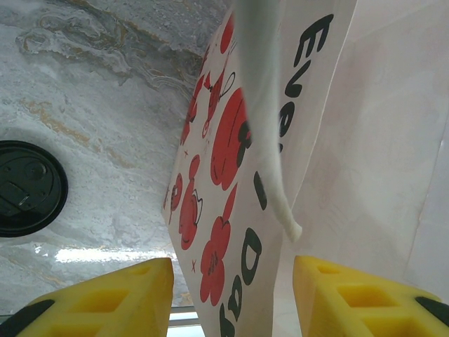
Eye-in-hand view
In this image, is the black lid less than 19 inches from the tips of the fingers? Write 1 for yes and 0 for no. 1
